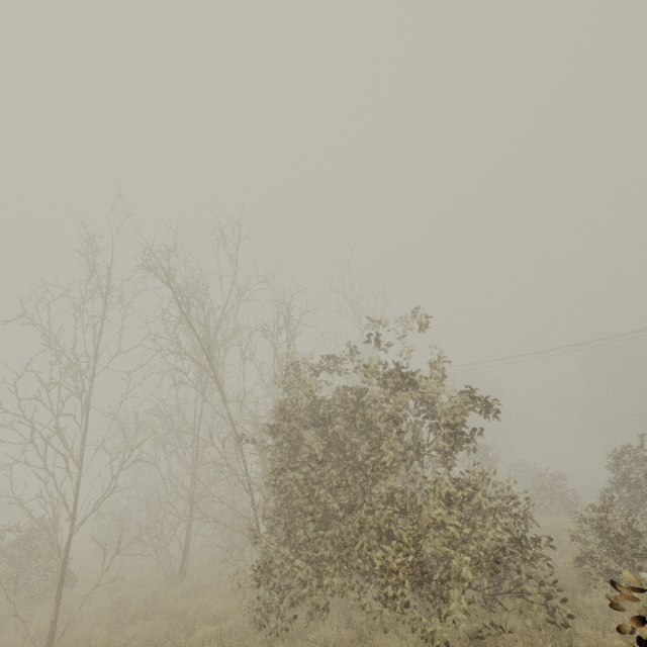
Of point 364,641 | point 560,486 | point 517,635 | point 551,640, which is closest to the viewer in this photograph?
point 551,640

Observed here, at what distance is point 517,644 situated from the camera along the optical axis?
574 centimetres

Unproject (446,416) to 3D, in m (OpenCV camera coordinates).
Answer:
(2.60, 1.95, 6.84)

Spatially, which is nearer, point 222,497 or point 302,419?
point 302,419

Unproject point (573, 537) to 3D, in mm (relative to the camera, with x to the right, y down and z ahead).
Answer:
(6822, 5830, 8820)

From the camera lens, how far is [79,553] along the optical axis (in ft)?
57.9

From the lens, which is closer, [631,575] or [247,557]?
[631,575]

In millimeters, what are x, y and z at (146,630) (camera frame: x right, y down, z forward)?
(-3980, 6884, 7258)

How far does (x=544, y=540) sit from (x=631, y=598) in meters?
13.8

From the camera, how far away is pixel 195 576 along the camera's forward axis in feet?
37.8

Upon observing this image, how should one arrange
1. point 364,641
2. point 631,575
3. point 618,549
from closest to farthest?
point 631,575, point 364,641, point 618,549

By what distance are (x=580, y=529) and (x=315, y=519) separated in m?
7.55

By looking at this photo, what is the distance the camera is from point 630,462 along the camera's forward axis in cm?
1118

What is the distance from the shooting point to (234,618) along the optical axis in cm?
736

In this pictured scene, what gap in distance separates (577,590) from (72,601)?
13922 millimetres

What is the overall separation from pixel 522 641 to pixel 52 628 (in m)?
9.57

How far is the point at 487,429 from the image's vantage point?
24.9m

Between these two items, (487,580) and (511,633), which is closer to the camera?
(511,633)

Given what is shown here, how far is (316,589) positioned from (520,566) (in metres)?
4.19

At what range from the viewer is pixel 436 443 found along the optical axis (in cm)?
616

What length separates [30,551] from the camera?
1078 centimetres

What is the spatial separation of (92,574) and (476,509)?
14.9m
